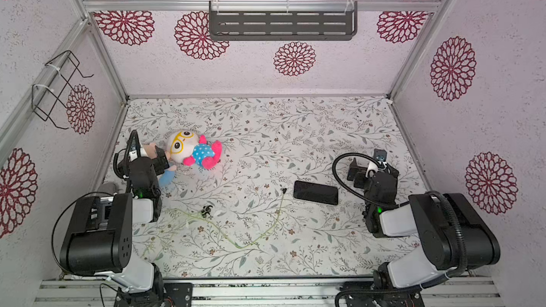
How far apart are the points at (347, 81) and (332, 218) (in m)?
0.610
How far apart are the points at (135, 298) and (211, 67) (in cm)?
82.5
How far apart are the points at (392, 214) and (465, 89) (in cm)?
52.0
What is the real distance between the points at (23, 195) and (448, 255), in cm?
92.8
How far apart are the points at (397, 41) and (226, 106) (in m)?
0.715
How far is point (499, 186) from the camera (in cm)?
76.6
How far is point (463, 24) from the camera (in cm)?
87.9
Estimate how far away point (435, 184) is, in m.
1.021
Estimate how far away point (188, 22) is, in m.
1.016
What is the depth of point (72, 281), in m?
0.799
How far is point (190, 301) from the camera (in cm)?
75.2
